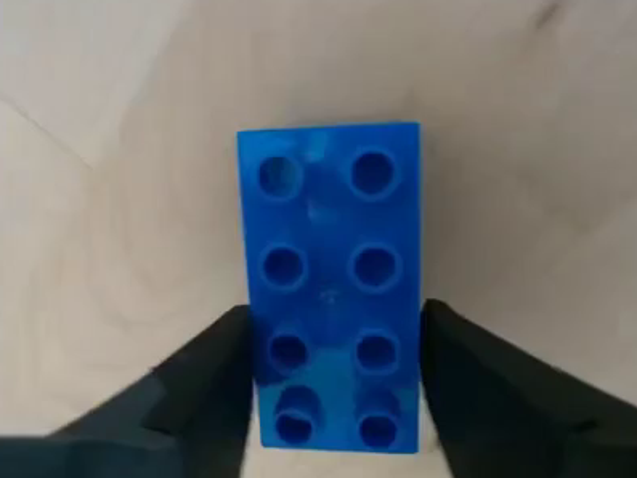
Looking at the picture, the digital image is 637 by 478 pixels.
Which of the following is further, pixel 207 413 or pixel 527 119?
pixel 527 119

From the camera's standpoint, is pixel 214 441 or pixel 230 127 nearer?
pixel 214 441

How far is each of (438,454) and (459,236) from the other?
5.5 cm

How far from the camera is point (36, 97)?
0.118 metres

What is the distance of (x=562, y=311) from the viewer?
11.4 cm

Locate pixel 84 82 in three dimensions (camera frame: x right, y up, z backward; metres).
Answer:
(-0.053, 0.036, -0.115)

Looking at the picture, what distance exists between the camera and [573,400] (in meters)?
0.068

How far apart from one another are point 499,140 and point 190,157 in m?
0.066

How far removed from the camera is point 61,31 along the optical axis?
113 millimetres

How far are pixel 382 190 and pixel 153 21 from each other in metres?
0.063

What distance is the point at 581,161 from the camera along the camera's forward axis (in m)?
0.105

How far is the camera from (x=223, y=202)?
0.118 meters

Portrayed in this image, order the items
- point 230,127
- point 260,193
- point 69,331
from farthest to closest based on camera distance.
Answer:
point 69,331 > point 230,127 > point 260,193

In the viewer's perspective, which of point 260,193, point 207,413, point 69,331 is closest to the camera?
point 207,413

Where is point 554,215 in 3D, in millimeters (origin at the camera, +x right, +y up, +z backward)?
(48, 5, -109)

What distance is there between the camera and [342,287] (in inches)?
3.78

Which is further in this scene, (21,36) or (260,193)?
(21,36)

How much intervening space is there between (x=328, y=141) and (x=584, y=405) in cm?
5.5

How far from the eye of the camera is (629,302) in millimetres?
111

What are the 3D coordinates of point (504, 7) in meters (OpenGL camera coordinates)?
(0.035, 0.044, -0.100)

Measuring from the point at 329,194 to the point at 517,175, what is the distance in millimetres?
41

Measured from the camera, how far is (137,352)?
0.133 meters

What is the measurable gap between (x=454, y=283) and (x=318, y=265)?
0.036 meters
